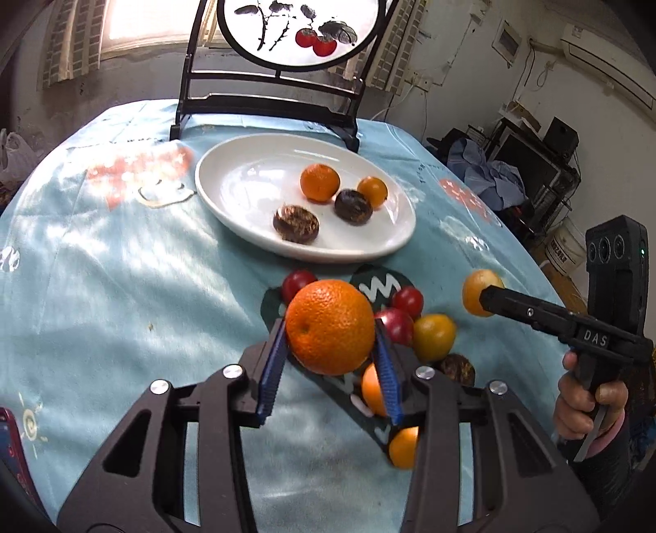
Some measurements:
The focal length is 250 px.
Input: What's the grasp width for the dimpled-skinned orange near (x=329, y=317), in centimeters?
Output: 3.9 centimeters
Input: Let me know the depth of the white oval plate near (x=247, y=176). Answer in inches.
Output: 11.2 inches
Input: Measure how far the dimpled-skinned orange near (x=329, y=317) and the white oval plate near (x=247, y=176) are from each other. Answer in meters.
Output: 0.244 meters
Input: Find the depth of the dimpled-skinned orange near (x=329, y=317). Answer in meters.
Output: 0.098 meters
